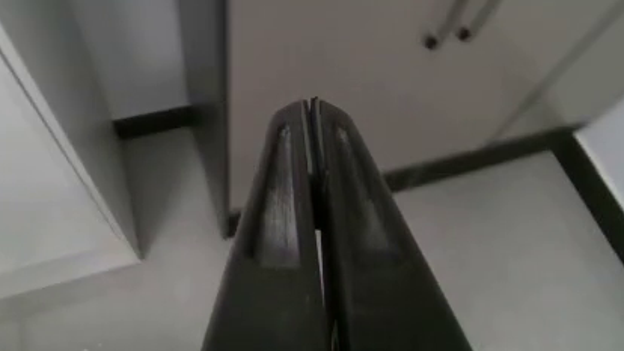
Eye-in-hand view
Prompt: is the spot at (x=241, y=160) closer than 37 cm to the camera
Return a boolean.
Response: False

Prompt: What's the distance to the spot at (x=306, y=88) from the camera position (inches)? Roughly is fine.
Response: 26 in

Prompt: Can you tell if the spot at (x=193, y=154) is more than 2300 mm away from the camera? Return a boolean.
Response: False

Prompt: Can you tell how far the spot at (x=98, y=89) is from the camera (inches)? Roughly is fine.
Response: 38 in

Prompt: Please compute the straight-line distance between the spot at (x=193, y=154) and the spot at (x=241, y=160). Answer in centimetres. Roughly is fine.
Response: 45 cm

